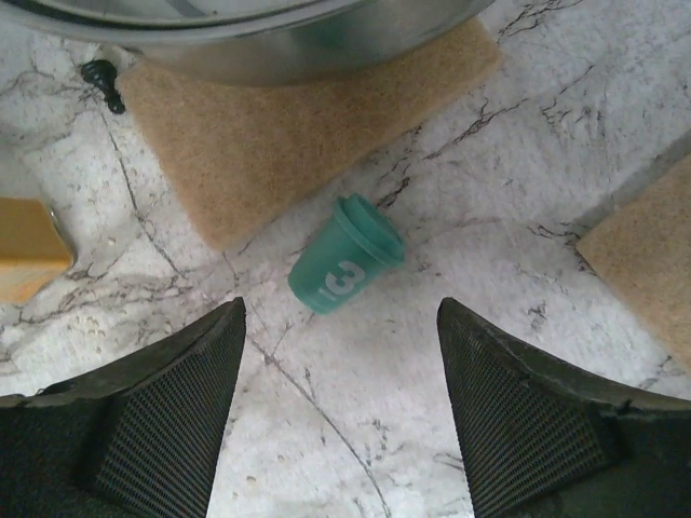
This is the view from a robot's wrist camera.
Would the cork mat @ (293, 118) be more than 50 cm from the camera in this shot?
No

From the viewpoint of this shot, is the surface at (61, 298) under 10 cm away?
No

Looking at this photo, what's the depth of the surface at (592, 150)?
16.8 cm

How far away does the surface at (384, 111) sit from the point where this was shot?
17.5 cm

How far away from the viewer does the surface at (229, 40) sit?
9.7 cm

